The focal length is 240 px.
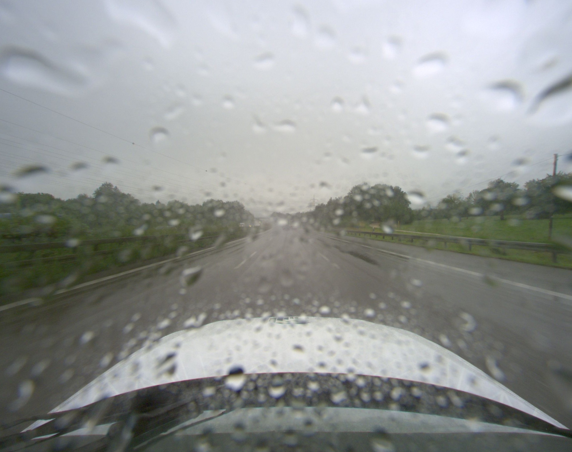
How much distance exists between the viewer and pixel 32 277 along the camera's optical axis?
242 inches

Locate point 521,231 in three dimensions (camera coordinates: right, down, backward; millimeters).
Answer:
(25287, 582, -26194)

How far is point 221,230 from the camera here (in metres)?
25.0

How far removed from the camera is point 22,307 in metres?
5.93

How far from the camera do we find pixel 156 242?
1271cm

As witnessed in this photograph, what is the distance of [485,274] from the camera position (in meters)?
7.18

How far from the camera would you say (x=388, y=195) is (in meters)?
78.5

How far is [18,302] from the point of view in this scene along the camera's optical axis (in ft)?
18.8

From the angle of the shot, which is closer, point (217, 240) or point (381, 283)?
point (381, 283)

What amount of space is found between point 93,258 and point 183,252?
21.2 ft

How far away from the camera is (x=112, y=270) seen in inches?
347

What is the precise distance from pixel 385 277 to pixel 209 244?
16130 millimetres

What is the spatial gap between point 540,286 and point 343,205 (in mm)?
71265

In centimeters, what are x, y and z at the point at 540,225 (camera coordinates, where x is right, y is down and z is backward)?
(3448, -12, -3306)

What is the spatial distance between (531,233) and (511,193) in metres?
45.6

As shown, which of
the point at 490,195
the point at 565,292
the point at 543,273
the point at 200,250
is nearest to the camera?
the point at 565,292

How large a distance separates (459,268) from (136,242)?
499 inches

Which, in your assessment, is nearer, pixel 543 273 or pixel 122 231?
pixel 543 273

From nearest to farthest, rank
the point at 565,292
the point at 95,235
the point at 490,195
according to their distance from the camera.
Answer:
the point at 565,292
the point at 95,235
the point at 490,195

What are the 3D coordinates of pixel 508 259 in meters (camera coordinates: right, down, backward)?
(9.14, 1.35, -10.03)

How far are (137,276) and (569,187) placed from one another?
73.5 meters

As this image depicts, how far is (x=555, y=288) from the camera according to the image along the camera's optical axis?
5.53 meters

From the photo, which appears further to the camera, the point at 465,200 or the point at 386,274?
the point at 465,200
